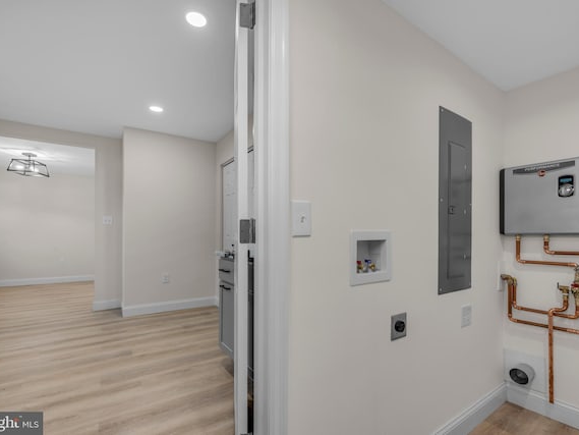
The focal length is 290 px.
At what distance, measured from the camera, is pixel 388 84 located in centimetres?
143

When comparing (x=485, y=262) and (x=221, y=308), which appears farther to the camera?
(x=221, y=308)

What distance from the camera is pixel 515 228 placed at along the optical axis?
6.74 ft

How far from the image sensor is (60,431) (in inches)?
68.7

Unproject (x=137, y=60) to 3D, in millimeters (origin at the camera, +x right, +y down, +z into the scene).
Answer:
(-1254, -1299, 2477)

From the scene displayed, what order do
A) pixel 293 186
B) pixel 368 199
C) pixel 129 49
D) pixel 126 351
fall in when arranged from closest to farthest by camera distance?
pixel 293 186 → pixel 368 199 → pixel 129 49 → pixel 126 351

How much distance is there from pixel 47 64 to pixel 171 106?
1106mm

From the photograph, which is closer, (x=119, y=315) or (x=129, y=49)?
(x=129, y=49)

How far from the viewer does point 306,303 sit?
113cm

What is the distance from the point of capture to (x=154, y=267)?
4.28 meters

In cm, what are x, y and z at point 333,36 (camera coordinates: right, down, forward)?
(18, -76, 122)

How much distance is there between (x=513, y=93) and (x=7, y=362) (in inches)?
187

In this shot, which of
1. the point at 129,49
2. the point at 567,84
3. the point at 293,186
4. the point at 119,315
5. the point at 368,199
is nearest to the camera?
the point at 293,186

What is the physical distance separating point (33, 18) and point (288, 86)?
211 cm

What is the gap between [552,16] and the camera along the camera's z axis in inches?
57.4

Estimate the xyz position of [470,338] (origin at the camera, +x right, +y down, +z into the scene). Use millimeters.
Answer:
(1165, 778, 1852)

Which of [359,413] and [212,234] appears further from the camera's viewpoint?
[212,234]

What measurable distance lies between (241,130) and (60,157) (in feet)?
19.7

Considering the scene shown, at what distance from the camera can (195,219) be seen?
4.63 metres

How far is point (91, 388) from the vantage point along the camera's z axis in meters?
2.22

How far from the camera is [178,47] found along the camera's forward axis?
2.29 metres

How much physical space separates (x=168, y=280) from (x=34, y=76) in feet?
9.17

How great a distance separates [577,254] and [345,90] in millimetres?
1871
